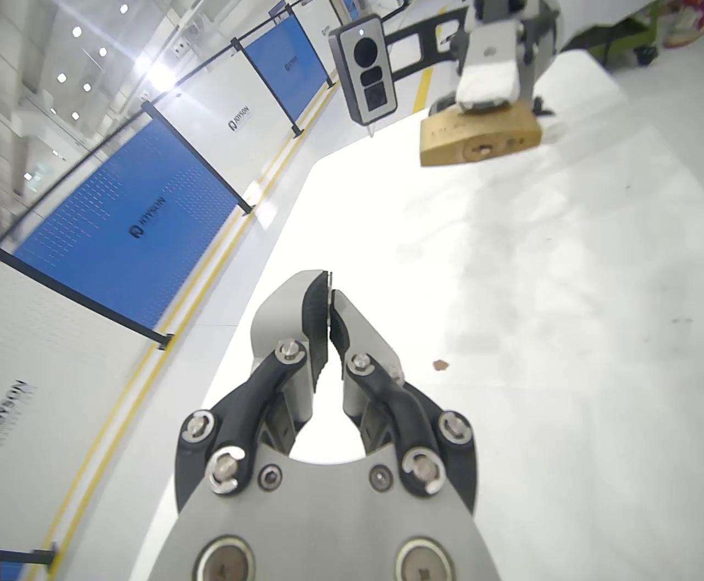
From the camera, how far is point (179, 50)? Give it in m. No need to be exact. 2.76
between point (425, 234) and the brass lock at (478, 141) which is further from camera point (425, 234)
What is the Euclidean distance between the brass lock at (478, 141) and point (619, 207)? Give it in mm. 262
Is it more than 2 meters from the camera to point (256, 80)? yes
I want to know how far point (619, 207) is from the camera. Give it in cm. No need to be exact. 24
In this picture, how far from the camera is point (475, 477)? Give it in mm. 63
